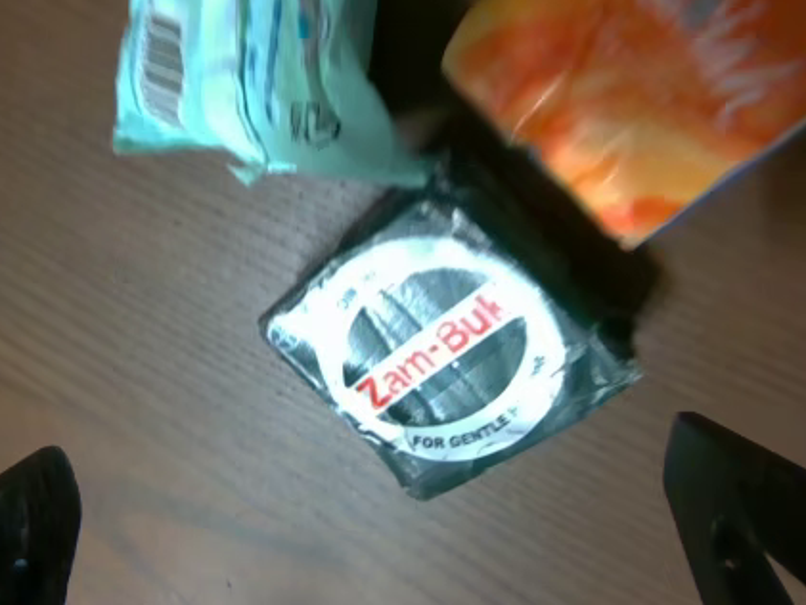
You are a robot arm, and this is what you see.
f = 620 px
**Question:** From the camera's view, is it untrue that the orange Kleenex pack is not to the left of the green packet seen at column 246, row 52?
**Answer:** no

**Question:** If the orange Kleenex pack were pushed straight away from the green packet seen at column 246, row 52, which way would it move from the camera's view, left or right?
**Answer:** right

